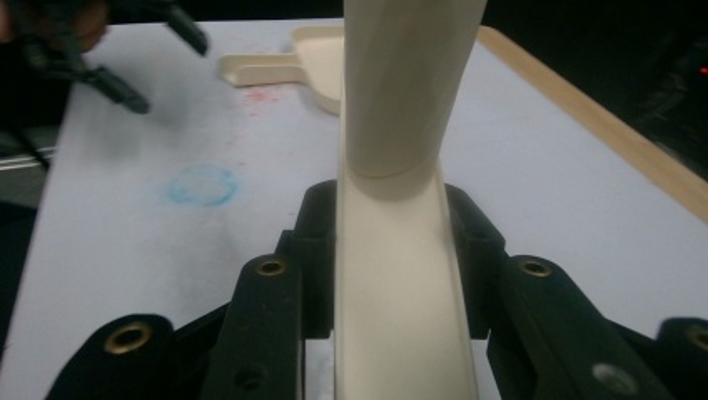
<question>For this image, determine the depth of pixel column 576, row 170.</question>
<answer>337 mm</answer>
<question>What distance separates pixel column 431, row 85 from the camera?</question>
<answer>73 mm</answer>
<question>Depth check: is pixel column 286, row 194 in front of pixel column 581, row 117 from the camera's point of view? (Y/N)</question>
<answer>Y</answer>
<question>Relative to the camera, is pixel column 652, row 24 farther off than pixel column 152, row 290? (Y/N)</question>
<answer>Y</answer>
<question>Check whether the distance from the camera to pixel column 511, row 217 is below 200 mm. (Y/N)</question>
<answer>N</answer>
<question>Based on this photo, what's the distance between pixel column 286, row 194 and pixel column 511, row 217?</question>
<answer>178 mm</answer>
